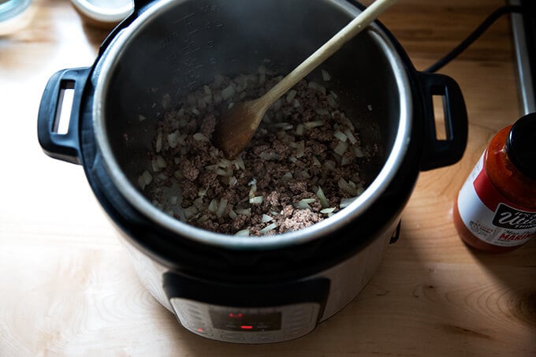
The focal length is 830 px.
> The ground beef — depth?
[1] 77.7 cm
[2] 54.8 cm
[1]
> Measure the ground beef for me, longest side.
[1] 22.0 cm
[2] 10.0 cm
[1]
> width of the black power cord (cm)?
0.9 cm
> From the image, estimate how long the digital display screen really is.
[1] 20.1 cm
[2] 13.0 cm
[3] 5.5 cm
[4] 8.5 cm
[3]
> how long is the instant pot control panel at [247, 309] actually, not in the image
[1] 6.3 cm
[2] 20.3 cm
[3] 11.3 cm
[3]
